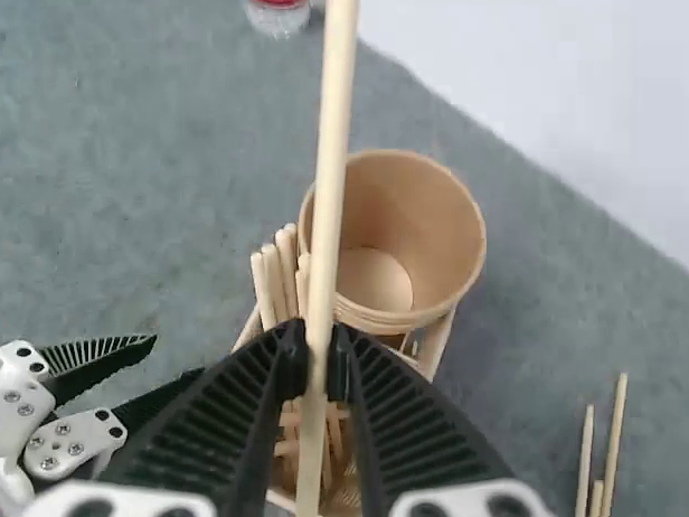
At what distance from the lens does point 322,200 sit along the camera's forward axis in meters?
0.117

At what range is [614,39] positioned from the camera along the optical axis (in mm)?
376

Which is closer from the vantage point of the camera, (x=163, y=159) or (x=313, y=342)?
(x=313, y=342)

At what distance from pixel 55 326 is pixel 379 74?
1.234 feet

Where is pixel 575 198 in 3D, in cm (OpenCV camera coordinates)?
(21.1, -5.5, 46.8)

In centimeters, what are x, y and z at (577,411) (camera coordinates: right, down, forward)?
(16.7, 11.0, 37.0)

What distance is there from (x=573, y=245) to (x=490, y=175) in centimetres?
9.5

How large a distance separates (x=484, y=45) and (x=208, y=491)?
45.0cm

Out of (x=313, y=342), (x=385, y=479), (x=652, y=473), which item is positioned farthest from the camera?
(x=652, y=473)

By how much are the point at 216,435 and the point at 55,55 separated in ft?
1.765

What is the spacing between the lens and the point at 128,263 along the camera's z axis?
1.314 feet

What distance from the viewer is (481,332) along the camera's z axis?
393 mm

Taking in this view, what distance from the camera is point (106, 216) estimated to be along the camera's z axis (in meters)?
0.419

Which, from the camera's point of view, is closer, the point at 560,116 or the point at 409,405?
the point at 409,405

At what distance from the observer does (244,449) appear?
0.294 ft

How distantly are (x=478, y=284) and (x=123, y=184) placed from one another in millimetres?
312

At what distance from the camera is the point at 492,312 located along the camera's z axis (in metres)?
0.402

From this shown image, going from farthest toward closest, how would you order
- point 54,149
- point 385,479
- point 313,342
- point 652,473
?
point 54,149
point 652,473
point 313,342
point 385,479

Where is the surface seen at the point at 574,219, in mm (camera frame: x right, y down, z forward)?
(204, -34, 455)

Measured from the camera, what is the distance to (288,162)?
46.4cm

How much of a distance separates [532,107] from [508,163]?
54 mm

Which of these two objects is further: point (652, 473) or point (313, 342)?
point (652, 473)

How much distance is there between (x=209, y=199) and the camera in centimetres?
43.7
